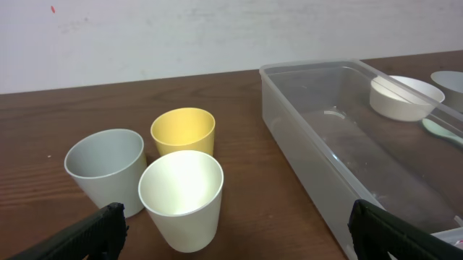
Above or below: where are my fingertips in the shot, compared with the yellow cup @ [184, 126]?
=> The fingertips appear below the yellow cup @ [184, 126] in the shot.
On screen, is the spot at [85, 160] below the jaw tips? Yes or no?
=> No.
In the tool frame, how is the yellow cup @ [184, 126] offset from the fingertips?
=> The hand-frame displacement from the fingertips to the yellow cup @ [184, 126] is 6.5 centimeters left, 6.2 centimeters down and 21.5 centimeters forward.
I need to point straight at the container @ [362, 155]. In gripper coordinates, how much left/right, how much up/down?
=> The in-plane displacement from the gripper axis to the container @ [362, 155] amounts to 19.7 centimeters right and 11.8 centimeters down.
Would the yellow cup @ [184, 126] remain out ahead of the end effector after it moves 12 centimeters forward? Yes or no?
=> yes
